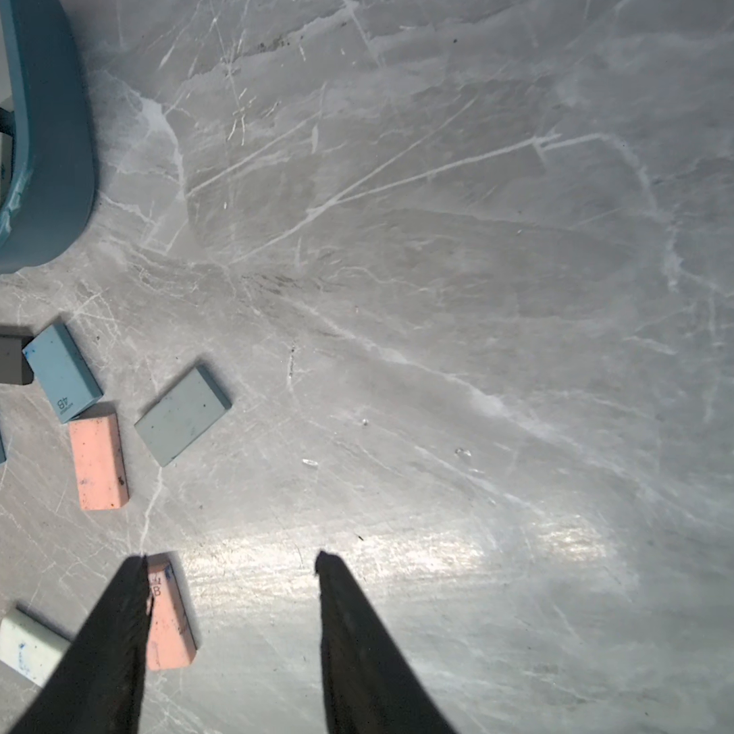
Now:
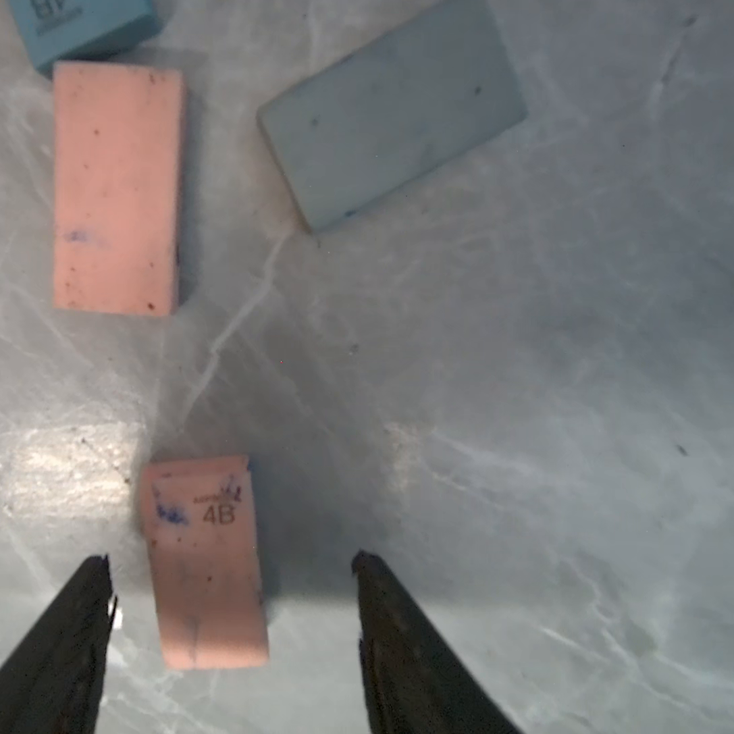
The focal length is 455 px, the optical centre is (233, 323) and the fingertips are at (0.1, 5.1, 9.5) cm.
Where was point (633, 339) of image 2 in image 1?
[317, 486]
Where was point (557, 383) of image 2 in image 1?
[290, 512]
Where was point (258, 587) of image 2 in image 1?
[177, 625]
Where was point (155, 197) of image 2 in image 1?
[106, 463]
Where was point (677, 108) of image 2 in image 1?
[299, 384]
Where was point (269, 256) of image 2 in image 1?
[159, 472]
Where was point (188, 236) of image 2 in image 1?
[127, 469]
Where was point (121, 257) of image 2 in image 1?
[99, 487]
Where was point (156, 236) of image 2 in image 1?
[109, 477]
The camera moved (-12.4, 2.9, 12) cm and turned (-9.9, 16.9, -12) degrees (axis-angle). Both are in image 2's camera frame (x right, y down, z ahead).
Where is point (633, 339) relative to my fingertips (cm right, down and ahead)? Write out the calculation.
Same point in image 1: (317, 486)
Lens distortion: small
With the camera's turn undone = (317, 486) rotated by (9.9, -16.9, 12) degrees = (155, 401)
Disparity in x = 155 - 633 = -478 px
Pixels from centre = 155 - 233 = -78 px
Depth = (focal length * move right - pixels from centre * move ahead) / disparity = (455 * (-12.4) - (-78) * 12) / (-478) = (-5642 - (-936)) / (-478) = -4706 / (-478) = 9.8 cm
Right of the camera = (x - centre x) * depth / focal length = (633 - 233) * 9.8 / 455 = 8.6 cm
Down from the camera = (y - centre y) * depth / focal length = (339 - 323) * 9.8 / 455 = 0.3 cm
Offset = (right, down, depth) - fingertips = (8.6, 0.3, 9.8) - (0.1, 5.1, 9.5) = (8.5, -4.8, 0.3) cm
If I closed now, would that point be between the fingertips? no
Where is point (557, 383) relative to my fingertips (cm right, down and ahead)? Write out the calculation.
Same point in image 1: (290, 512)
Lens distortion: small
With the camera's turn undone = (290, 512) rotated by (9.9, -16.9, 12) degrees = (125, 421)
Disparity in x = 125 - 557 = -432 px
Pixels from centre = 125 - 233 = -108 px
Depth = (focal length * move right - pixels from centre * move ahead) / disparity = (455 * (-12.4) - (-108) * 12) / (-432) = (-5642 - (-1296)) / (-432) = -4346 / (-432) = 10.1 cm
Right of the camera = (x - centre x) * depth / focal length = (557 - 233) * 10.1 / 455 = 7.2 cm
Down from the camera = (y - centre y) * depth / focal length = (383 - 323) * 10.1 / 455 = 1.3 cm
Offset = (right, down, depth) - fingertips = (7.2, 1.3, 10.1) - (0.1, 5.1, 9.5) = (7.1, -3.8, 0.6) cm
If I closed now, would that point be between the fingertips? no
